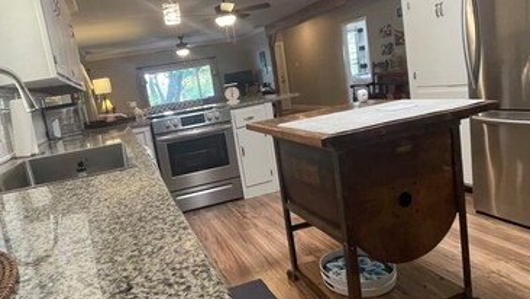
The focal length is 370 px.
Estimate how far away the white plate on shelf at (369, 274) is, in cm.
175.3
